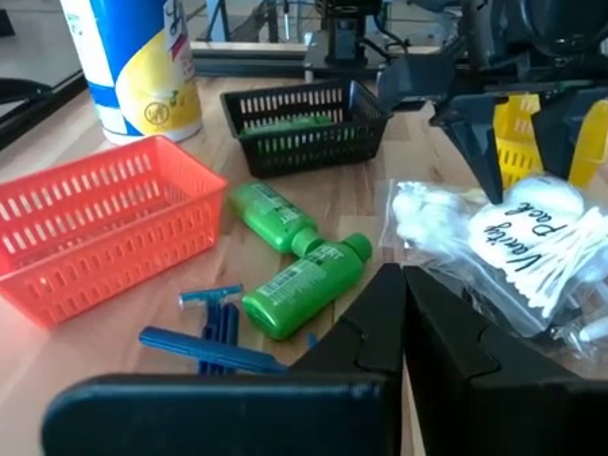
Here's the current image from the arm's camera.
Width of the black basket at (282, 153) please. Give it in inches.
5.8 inches.
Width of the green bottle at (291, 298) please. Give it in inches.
1.4 inches.
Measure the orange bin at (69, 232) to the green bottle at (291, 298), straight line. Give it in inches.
8.2 inches.
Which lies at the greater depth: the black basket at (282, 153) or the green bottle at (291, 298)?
The black basket.
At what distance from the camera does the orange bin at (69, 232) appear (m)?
0.349 metres.
